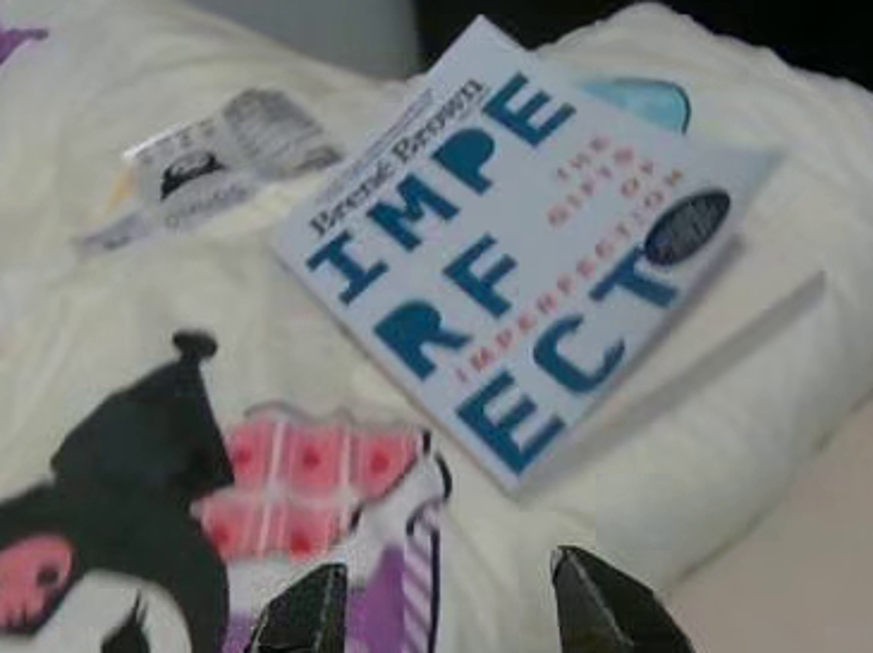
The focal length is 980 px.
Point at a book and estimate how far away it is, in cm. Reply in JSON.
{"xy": [522, 259], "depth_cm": 38.3}
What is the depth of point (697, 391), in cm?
35.1
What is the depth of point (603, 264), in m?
0.362
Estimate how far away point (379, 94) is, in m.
0.518
